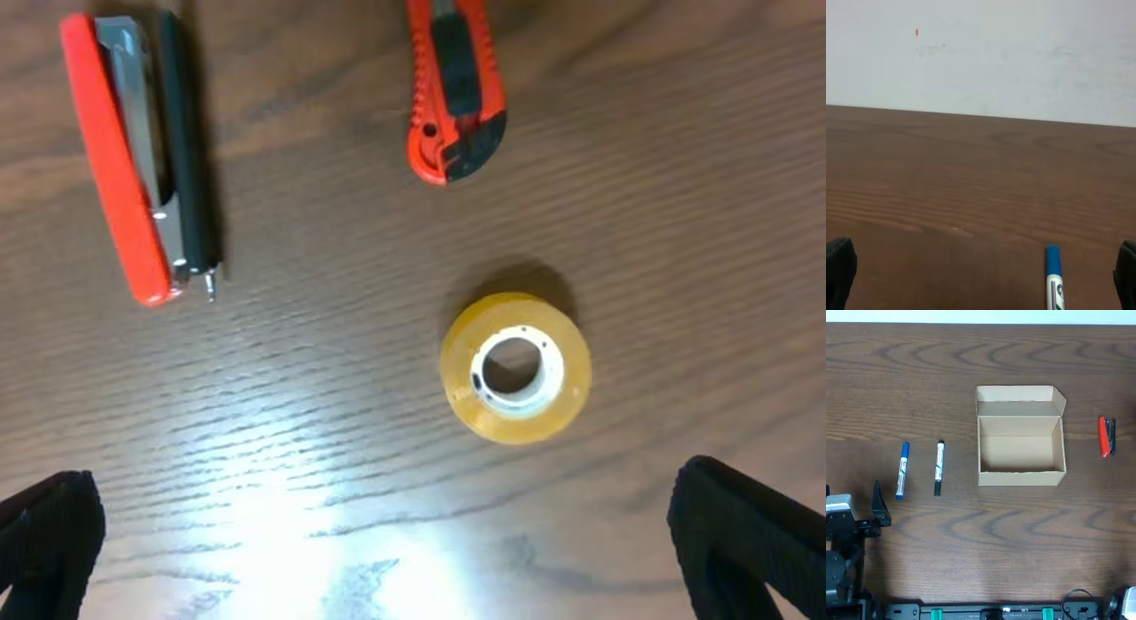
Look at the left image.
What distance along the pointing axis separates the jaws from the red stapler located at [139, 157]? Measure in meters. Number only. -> 0.130
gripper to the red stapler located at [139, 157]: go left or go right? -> left
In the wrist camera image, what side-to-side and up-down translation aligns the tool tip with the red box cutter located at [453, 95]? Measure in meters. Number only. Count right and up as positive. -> [+0.030, +0.058]
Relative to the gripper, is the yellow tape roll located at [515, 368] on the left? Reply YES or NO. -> NO
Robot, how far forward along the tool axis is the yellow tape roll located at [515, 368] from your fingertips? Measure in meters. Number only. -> 0.123
